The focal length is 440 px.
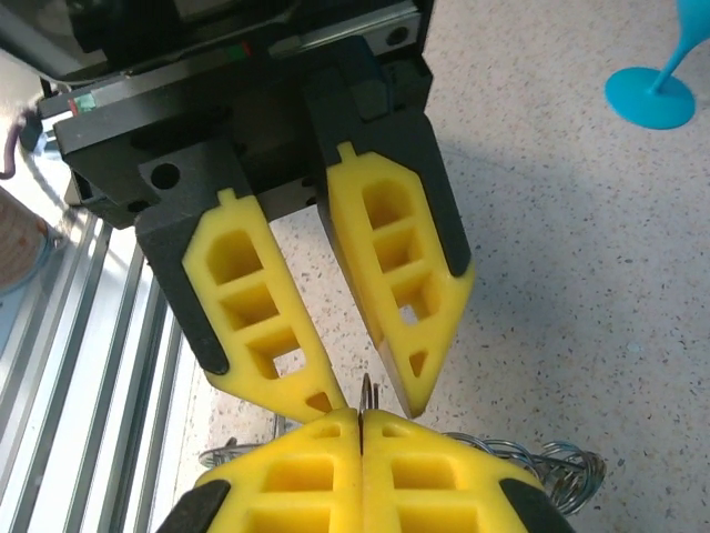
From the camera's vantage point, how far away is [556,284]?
0.973 ft

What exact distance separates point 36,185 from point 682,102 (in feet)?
1.774

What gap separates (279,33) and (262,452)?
0.284 feet

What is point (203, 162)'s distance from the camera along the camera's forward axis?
9.6 cm

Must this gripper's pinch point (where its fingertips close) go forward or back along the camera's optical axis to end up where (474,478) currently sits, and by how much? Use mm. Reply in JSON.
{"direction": "back", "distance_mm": 30}

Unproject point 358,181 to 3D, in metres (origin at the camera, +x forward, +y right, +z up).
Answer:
(0.097, 0.000, 0.020)

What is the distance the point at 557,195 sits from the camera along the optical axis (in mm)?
330

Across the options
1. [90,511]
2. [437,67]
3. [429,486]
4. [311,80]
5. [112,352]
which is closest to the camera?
[429,486]

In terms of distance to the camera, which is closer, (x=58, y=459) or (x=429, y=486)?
(x=429, y=486)

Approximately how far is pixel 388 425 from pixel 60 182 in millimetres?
370

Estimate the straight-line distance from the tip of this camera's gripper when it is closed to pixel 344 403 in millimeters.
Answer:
9

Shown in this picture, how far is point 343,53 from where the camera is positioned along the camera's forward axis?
99mm

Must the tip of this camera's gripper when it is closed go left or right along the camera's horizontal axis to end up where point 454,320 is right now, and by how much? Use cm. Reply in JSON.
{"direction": "right", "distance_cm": 2.2}

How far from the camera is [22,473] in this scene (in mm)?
248

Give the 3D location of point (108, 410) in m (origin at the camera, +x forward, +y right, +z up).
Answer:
(0.264, -0.153, -0.086)

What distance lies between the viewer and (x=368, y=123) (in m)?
0.098

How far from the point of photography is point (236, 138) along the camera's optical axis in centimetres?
10.6

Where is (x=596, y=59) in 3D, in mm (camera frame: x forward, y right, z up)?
(401, 223, 197)

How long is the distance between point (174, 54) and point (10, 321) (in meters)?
0.288

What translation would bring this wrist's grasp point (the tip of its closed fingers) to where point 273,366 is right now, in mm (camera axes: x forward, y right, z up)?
(15, -22, 11)

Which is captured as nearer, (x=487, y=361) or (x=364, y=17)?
(x=364, y=17)

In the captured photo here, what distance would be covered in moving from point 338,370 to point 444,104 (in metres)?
0.247

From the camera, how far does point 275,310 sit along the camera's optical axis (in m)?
0.105

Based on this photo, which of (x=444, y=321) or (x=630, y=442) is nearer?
(x=444, y=321)

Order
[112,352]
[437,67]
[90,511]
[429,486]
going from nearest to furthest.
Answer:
[429,486] < [90,511] < [112,352] < [437,67]

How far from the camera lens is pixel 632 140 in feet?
1.163

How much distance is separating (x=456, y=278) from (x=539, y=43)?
409 millimetres
